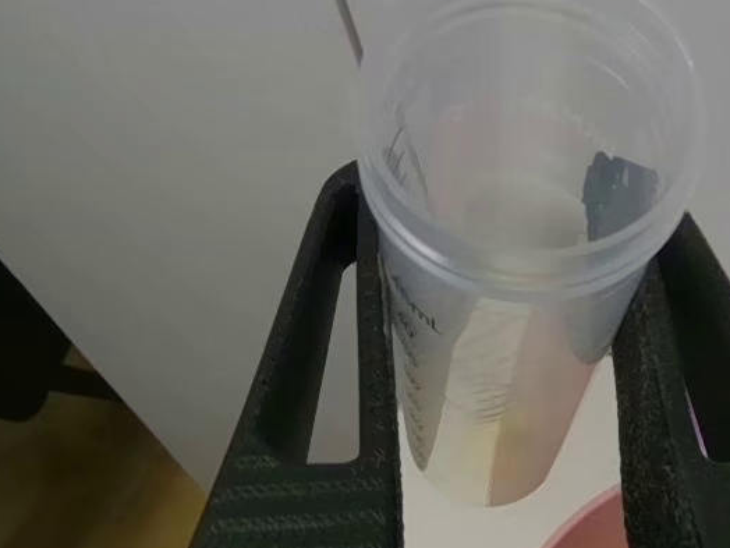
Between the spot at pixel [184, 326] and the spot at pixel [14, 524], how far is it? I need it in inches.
Around 35.3 inches.
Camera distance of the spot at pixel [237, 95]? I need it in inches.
The depth is 14.2 inches.
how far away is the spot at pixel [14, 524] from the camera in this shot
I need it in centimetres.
It's roughly 135.7 centimetres from the lens.
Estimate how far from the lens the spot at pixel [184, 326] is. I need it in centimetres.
61.8 centimetres.
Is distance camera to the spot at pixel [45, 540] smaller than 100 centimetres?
no
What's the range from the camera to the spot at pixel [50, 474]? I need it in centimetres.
139.2 centimetres, roughly.
